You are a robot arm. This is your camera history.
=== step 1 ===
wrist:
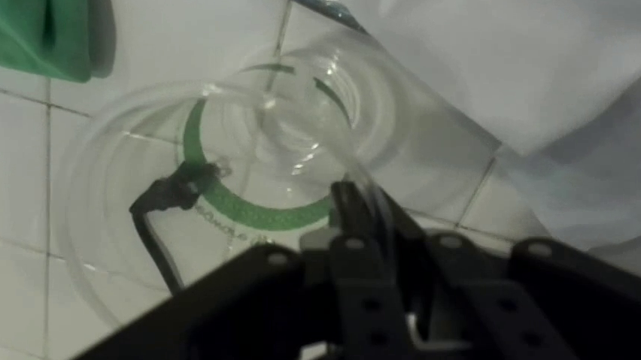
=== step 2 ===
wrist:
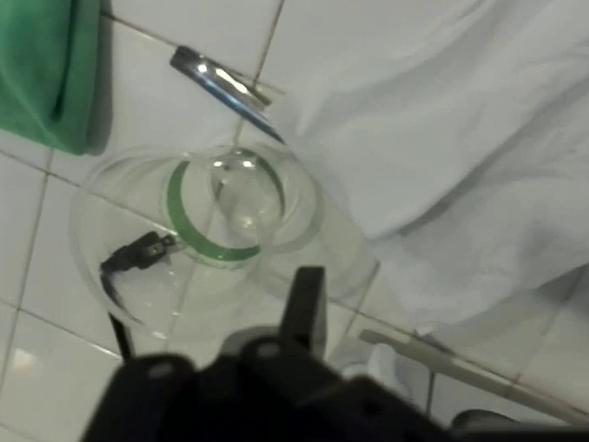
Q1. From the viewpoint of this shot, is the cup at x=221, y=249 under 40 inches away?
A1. Yes.

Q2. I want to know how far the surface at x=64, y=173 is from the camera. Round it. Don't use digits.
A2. Seventeen inches.

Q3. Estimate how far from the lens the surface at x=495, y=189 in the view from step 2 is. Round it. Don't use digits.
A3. Thirteen inches.

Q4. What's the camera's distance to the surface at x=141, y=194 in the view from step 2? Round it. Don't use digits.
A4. Sixteen inches.

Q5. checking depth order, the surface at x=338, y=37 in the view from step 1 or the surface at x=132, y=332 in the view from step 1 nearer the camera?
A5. The surface at x=132, y=332 in the view from step 1.

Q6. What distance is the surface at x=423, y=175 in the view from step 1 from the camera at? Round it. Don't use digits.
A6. Eleven inches.

